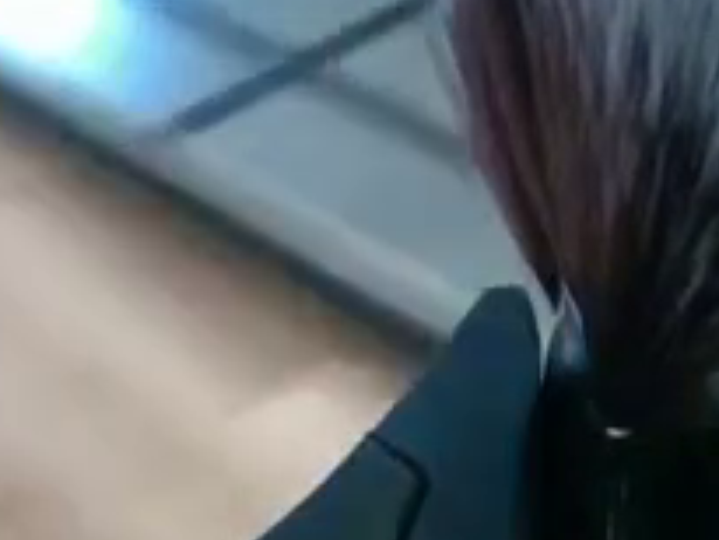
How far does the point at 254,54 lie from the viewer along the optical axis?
88.14 inches

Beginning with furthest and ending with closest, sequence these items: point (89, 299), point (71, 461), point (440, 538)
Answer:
point (89, 299), point (71, 461), point (440, 538)

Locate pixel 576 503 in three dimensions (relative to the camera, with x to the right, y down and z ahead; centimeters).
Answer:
(1.6, 1.7, 8.3)

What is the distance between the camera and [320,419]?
42.5 cm

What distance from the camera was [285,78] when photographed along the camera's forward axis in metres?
2.175

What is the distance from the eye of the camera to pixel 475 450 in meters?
0.074

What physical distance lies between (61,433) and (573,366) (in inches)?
14.31

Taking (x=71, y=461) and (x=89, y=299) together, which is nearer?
(x=71, y=461)

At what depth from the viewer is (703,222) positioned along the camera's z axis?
0.075 metres

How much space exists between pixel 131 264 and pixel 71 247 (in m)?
0.029

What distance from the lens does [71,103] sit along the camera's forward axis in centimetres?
54.9

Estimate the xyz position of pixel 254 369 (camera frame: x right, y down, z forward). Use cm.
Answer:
(-3.8, 3.6, 44.3)

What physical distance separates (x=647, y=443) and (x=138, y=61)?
2.206 meters

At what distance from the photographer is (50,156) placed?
1.782ft

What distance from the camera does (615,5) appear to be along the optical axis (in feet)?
0.238

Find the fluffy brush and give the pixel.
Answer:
(654,89)

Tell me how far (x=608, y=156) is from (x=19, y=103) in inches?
20.61
